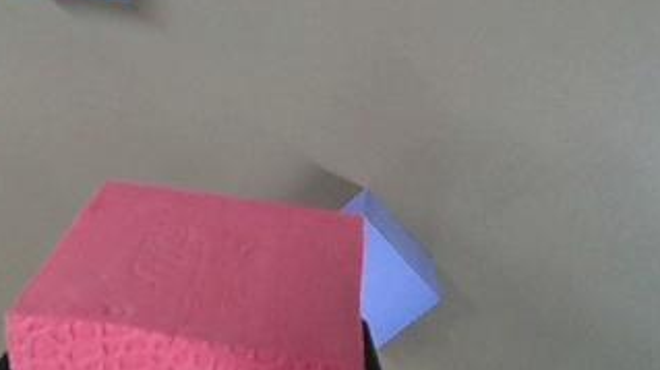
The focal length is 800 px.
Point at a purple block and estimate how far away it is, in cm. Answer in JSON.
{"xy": [400, 282], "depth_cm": 42.0}
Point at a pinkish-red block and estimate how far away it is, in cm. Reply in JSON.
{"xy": [185, 335], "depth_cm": 13.1}
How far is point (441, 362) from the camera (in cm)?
48.3
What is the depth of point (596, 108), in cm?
45.1
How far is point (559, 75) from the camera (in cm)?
45.2
